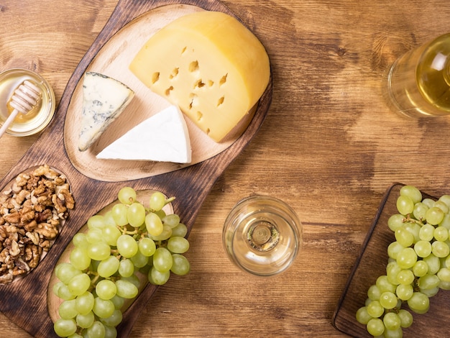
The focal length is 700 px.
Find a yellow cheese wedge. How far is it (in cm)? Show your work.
Location: (205, 68)
Opposite edges: (147, 42), (262, 94)
Span in pixels = sqrt((262 - 147)**2 + (94 - 42)**2) = 126 px
True span ~ 12.4 cm
Distance = focal length * true span / span in pixels = 700 * 12.4 / 126 = 68.9 cm
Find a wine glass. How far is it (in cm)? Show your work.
Location: (262, 235)
Opposite edges: (242, 199), (282, 271)
Span in pixels = sqrt((282 - 242)**2 + (271 - 199)**2) = 82 px
True span ~ 8.3 cm
Distance = focal length * true span / span in pixels = 700 * 8.3 / 82 = 70.9 cm
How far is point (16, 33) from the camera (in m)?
0.727
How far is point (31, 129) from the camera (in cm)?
71.4
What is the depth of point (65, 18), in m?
0.727
